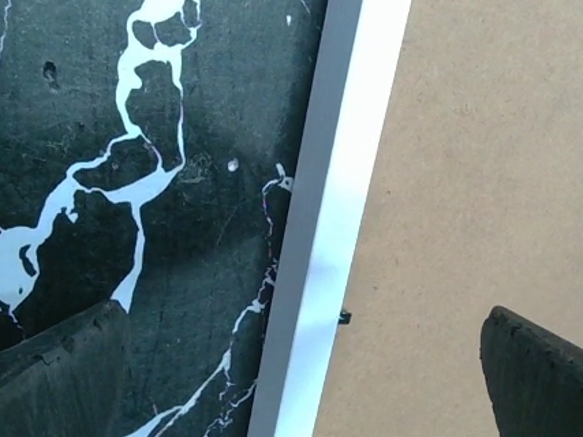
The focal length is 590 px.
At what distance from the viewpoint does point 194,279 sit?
162mm

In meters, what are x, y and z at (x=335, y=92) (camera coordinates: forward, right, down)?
(0.152, 0.011, -0.032)

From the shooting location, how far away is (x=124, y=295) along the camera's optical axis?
0.15 metres

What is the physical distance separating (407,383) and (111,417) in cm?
11.6

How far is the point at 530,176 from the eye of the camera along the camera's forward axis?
0.690ft

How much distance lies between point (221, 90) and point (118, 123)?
1.05 inches

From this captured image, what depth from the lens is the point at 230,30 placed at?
0.469 ft

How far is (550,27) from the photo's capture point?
0.19m

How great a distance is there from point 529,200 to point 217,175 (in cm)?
12.2

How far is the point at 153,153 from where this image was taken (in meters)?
0.14

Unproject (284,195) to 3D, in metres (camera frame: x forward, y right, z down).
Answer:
(0.168, -0.002, -0.006)

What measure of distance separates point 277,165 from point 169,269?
0.04 metres

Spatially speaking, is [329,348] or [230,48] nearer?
[230,48]

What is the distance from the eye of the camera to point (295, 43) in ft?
0.50

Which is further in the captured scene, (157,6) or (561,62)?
(561,62)

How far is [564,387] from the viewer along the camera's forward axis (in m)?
0.10

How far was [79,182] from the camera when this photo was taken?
5.39 inches

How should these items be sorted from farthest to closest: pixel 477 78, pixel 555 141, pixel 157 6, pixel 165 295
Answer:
pixel 555 141 > pixel 477 78 > pixel 165 295 > pixel 157 6

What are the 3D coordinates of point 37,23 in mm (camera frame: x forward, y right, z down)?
(122, -51, -39)

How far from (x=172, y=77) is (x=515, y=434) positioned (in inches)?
4.34

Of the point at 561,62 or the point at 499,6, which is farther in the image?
the point at 561,62

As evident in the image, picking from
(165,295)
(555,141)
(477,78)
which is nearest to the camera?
(165,295)

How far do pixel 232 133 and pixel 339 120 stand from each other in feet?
0.09
